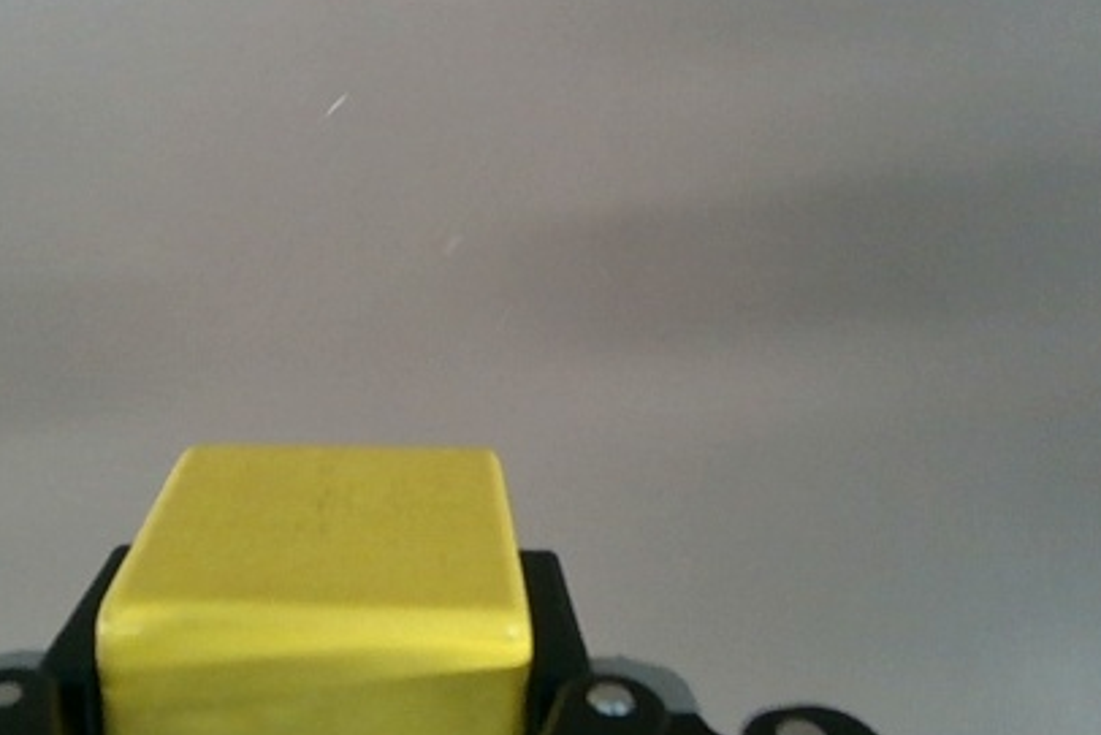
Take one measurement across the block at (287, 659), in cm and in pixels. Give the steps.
True size: about 5.1 cm
Endpoints: (98, 659), (530, 659)
Size in pixels = 530 - 98 = 432 px
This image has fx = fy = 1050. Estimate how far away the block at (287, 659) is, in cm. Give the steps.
Depth = focal length * true size / size in pixels = 1050 * 5.1 / 432 = 12.4 cm
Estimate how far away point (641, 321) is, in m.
0.406
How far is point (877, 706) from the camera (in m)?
0.466
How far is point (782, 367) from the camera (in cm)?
41.1
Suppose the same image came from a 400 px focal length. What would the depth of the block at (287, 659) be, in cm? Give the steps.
Depth = focal length * true size / size in pixels = 400 * 5.1 / 432 = 4.7 cm
